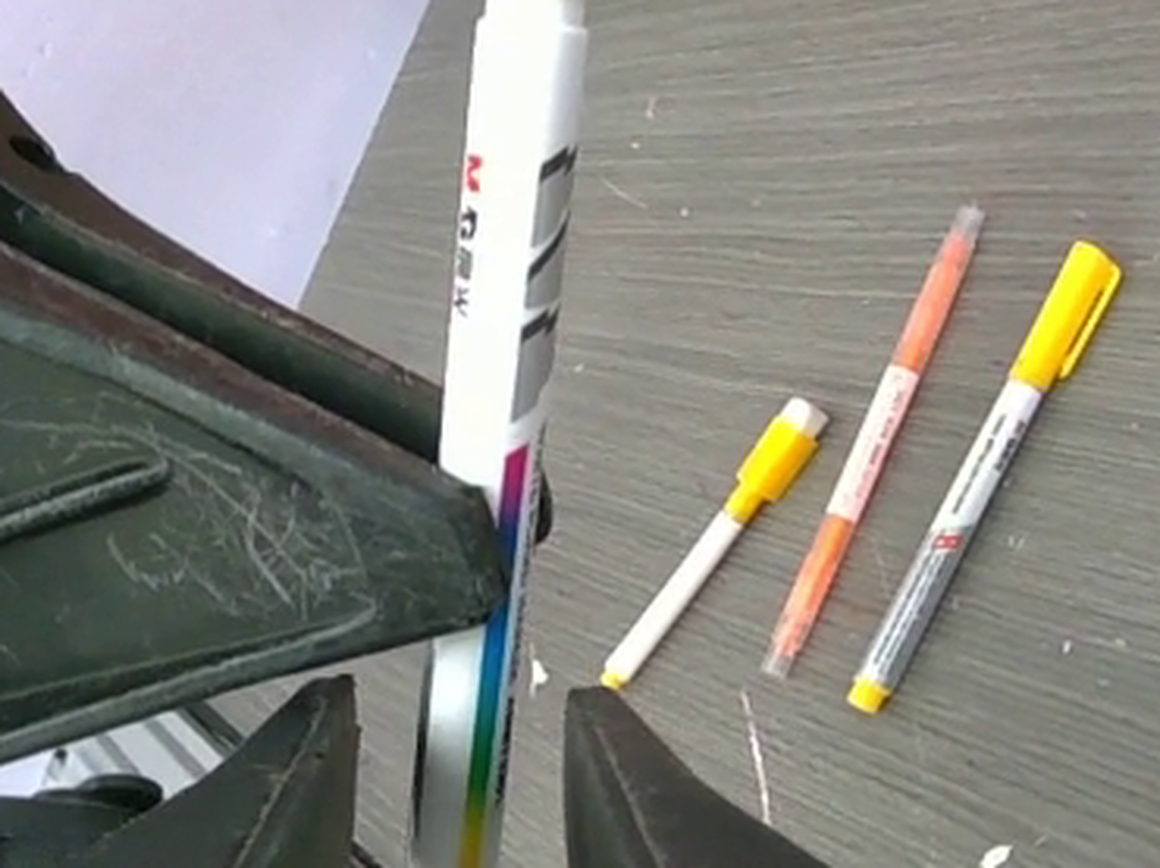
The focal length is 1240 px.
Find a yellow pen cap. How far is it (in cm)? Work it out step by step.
Pixel: (1089, 280)
Opposite edges: (1033, 385), (1103, 252)
Apparent size = √((1103 - 1033)² + (385 - 252)²) = 150 px
True size ≈ 3.9 cm
Depth = focal length × true size / apparent size = 1240 × 3.9 / 150 = 32.2 cm
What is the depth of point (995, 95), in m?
0.383
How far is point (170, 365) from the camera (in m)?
0.120
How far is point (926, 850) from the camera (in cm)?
32.4
